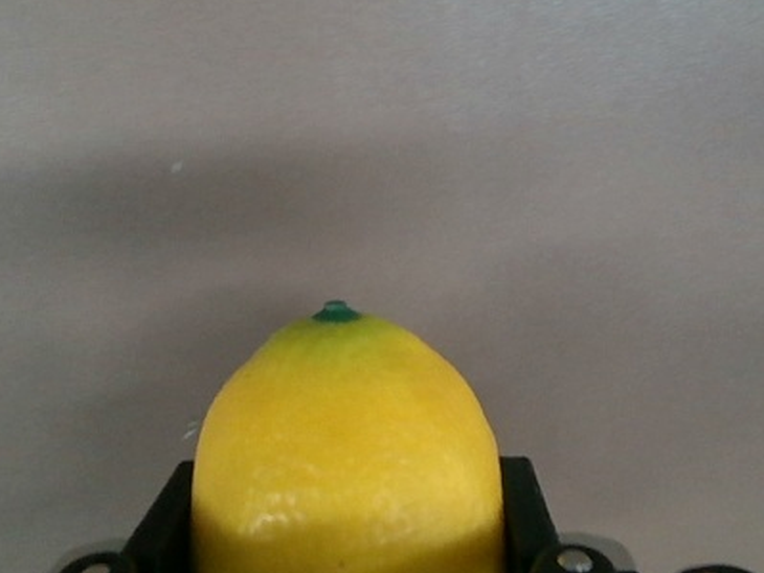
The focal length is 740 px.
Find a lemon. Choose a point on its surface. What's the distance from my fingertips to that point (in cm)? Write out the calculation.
Where the fingertips would meet: at (354, 491), depth ≈ 16.4 cm
Lemon: at (349, 524), depth ≈ 11.1 cm
Forward = object depth - fingertip depth = 11.1 - 16.4 = -5.3 cm
Right of the fingertips ≈ 0.3 cm
Down from the fingertips ≈ -1.4 cm
Total distance = √(forward² + right² + down²) = √((-5.3)² + 0.3² + (-1.4)²) = 5.5 cm
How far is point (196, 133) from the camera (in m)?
0.21
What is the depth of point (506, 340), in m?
0.23
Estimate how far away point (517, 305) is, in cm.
22.3
